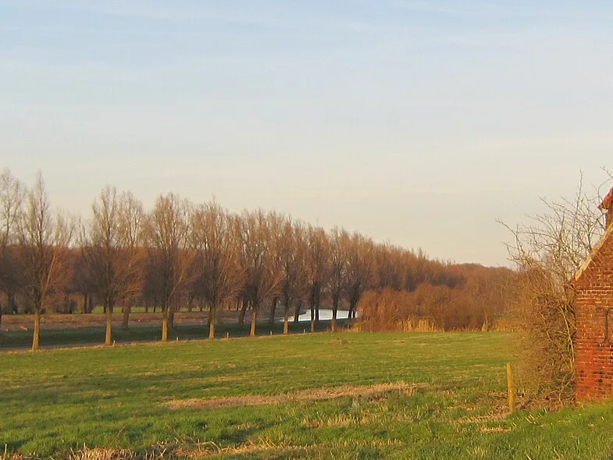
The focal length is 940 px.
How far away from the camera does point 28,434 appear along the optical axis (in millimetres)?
19305

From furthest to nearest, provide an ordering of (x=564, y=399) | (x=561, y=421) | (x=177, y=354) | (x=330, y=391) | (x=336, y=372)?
(x=177, y=354), (x=336, y=372), (x=330, y=391), (x=564, y=399), (x=561, y=421)

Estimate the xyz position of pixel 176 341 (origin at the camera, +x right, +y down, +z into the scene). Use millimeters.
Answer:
(-9709, 8287, 72846)

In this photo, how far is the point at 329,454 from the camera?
51.1ft

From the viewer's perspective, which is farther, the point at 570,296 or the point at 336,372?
the point at 336,372

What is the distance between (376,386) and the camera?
34175mm

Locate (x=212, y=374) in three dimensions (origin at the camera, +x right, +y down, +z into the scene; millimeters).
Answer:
(-3994, 6139, 41596)

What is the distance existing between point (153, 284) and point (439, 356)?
29282 mm

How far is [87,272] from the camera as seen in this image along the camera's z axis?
77036 millimetres

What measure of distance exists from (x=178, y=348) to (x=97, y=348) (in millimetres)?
5293

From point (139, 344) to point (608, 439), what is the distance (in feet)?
186

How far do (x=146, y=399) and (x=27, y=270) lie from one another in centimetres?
3834

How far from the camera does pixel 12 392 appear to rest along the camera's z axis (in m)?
33.0

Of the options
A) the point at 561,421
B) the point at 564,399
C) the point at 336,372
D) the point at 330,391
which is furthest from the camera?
the point at 336,372

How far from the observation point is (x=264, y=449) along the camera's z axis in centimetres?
1688

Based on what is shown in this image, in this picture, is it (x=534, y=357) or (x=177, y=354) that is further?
(x=177, y=354)

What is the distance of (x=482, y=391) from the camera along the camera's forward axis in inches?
1129

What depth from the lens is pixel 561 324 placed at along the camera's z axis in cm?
2373

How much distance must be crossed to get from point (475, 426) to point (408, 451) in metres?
4.33

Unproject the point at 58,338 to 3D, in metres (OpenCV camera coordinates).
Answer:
(-18.52, 8.00, 73.10)

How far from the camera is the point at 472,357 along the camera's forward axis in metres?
53.7

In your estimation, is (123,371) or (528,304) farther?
(123,371)

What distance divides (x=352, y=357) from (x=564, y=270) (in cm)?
3278
